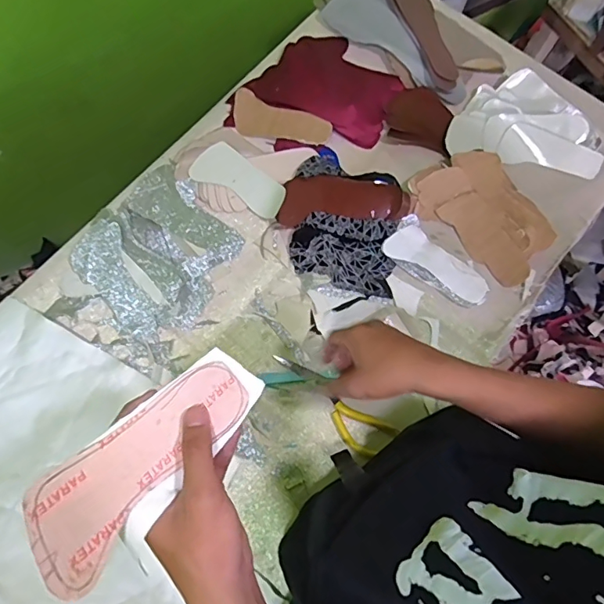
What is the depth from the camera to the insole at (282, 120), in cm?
81.4
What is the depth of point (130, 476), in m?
0.312
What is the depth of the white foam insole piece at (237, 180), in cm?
76.0
